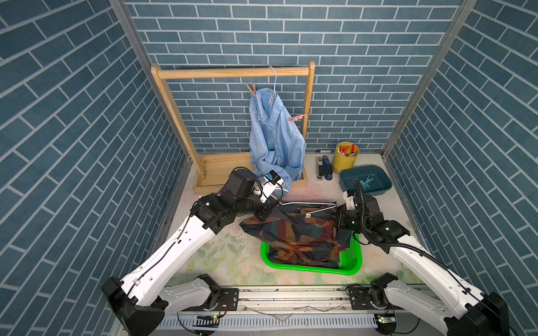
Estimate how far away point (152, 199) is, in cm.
92.1
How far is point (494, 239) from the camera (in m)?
0.635
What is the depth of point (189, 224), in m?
0.452
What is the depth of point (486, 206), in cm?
66.4
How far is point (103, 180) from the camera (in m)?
0.662
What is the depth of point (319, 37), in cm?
79.9
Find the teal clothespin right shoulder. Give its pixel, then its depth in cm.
(365, 184), 107.7 cm
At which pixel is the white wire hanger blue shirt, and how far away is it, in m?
(275, 94), 0.778 m
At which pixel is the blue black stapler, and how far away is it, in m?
(327, 167), 1.109 m
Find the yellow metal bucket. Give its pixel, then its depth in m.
(345, 153), 1.092 m
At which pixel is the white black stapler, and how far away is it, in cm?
(321, 171), 107.5 cm
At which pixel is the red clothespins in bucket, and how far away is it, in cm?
(341, 149), 107.0 cm
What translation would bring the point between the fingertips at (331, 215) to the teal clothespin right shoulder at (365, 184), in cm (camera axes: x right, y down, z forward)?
24.0, -10.3, 25.8
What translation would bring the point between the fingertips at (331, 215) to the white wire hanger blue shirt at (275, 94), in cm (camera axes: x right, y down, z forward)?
-22.4, -46.4, -4.1
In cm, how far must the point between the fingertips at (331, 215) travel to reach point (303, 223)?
13.4
